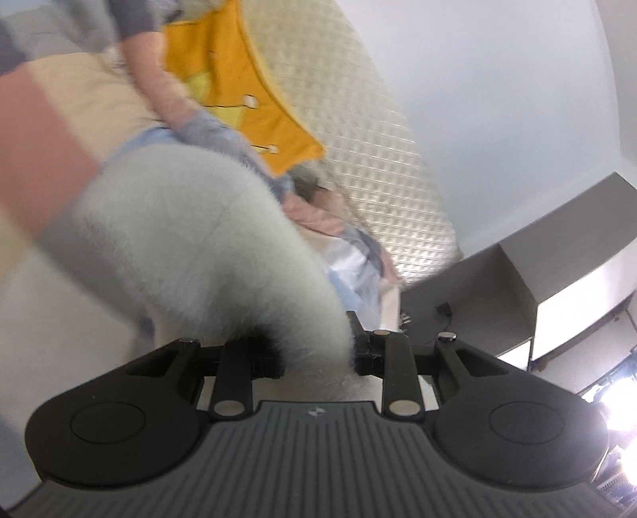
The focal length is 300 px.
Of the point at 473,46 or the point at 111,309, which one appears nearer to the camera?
the point at 111,309

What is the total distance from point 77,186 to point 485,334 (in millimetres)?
1889

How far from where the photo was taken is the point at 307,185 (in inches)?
44.10

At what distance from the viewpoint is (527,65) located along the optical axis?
945 mm

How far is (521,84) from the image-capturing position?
101.1 cm

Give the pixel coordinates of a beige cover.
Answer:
(79, 95)

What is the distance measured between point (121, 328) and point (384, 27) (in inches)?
49.04

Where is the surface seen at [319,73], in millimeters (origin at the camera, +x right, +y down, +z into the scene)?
(5, -621, 926)

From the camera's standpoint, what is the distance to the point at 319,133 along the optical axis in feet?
3.454

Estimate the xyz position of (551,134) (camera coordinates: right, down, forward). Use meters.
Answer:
(1.239, -0.619, 1.139)

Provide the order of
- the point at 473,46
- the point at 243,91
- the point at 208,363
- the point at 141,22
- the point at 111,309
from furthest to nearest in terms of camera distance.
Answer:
the point at 473,46
the point at 243,91
the point at 141,22
the point at 111,309
the point at 208,363

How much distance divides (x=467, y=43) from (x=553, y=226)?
3.570ft

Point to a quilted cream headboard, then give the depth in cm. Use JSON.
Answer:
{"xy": [378, 139], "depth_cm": 109.1}

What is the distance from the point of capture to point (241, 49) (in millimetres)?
752

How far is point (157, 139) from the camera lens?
1.681ft

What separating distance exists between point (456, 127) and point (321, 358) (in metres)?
1.372

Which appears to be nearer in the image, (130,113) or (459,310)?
(130,113)

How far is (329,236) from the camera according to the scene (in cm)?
92.2

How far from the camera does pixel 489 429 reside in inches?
1.83
